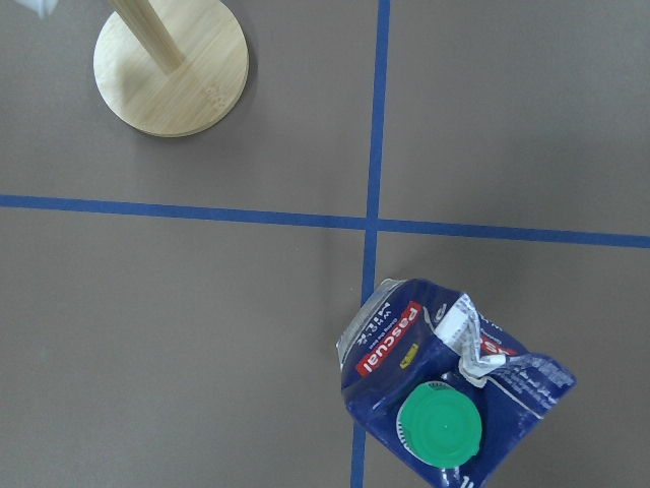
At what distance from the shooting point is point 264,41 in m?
0.40

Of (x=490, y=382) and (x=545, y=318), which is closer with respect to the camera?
(x=490, y=382)

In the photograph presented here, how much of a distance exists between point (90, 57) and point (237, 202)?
0.579 feet

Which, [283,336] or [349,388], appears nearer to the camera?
[349,388]

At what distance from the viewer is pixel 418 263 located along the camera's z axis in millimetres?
383

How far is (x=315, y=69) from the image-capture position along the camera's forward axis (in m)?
0.39

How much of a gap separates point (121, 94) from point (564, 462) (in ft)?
1.50

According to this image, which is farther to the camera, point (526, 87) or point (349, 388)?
point (526, 87)

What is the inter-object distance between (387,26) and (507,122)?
0.13 metres

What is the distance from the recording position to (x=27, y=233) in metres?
0.39

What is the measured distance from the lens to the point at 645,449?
0.37 metres

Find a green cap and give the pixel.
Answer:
[439, 425]

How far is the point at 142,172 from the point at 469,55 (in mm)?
288

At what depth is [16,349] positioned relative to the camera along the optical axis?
38.1cm

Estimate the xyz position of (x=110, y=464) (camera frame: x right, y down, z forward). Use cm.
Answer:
(-17.1, 17.3, 37.5)

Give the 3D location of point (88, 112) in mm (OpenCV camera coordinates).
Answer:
(-198, -112, 394)

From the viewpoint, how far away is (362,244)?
384 millimetres

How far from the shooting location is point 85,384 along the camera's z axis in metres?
0.38
